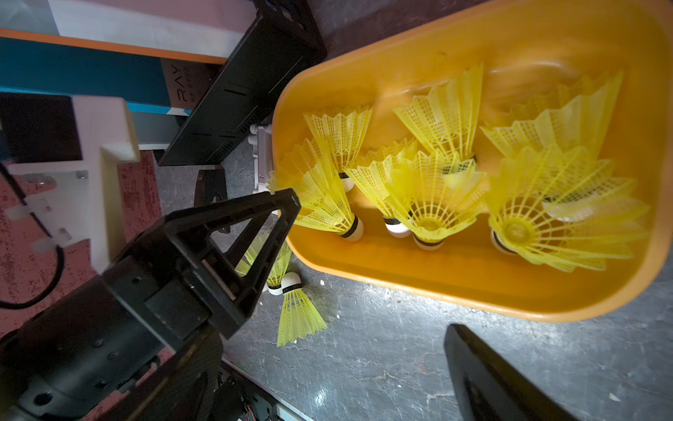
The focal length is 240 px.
is the camera less than 8.2 cm away from the spot at pixel (602, 375)
Nope.
Does the spot at pixel (569, 178) lie beyond 10 cm of the camera?
Yep.
I'd like to know which is nearer the camera: the spot at pixel (382, 312) or the spot at pixel (590, 291).
The spot at pixel (590, 291).
